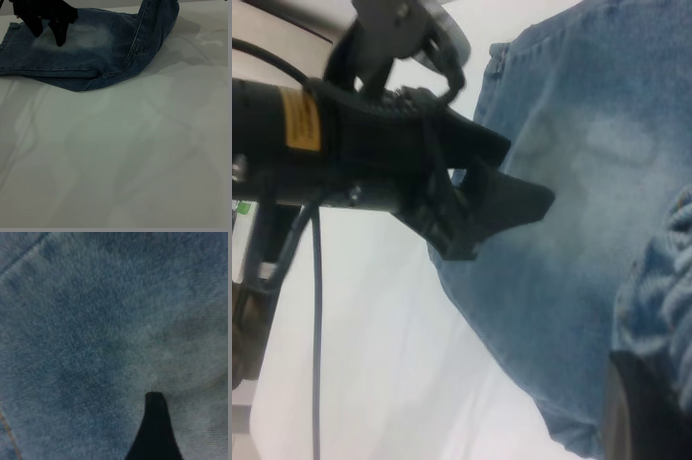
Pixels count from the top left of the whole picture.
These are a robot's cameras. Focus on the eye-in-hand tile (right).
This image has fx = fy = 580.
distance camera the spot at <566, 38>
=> 14.9 in from the camera.
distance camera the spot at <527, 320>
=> 14.1 in from the camera.
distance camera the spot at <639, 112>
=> 12.8 in from the camera.
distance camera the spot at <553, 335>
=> 13.2 in from the camera.
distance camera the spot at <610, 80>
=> 13.5 in from the camera.
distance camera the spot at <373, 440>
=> 21.2 in from the camera.
